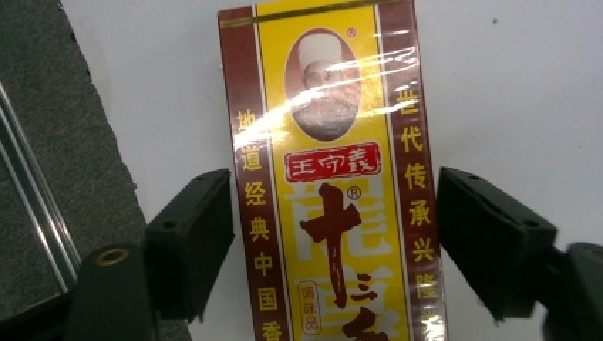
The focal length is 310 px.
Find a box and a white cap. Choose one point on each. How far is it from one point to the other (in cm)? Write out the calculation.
Box: at (323, 81), depth ≈ 9.1 cm
White cap: at (319, 47), depth ≈ 9.1 cm
Gap across the image ≈ 1.0 cm
Depth gap = 9.1 − 9.1 = 0.0 cm
Distance = √(gap across the image² + depth gap²) = √(1.0² + 0.0²) = 1.0 cm
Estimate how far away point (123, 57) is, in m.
0.121
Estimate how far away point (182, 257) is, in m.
0.065
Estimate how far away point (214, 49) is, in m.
0.118
